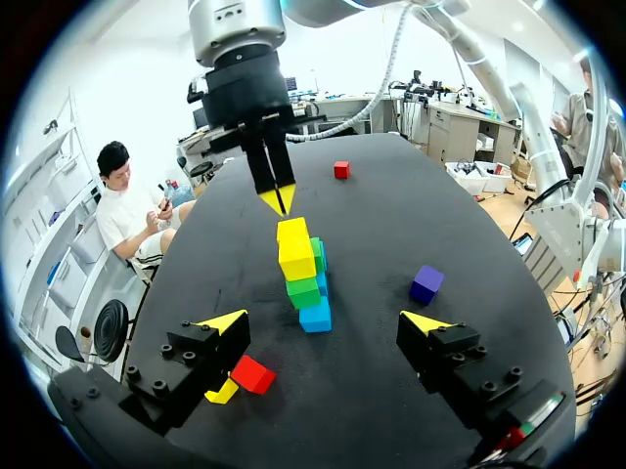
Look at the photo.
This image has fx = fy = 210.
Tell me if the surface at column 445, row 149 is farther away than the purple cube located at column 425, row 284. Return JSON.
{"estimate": true}

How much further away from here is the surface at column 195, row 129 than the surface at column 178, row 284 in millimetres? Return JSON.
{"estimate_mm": 2096}

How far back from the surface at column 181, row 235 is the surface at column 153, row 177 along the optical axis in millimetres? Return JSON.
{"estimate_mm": 1242}

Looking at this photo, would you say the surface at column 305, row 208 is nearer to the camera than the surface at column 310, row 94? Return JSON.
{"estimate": true}

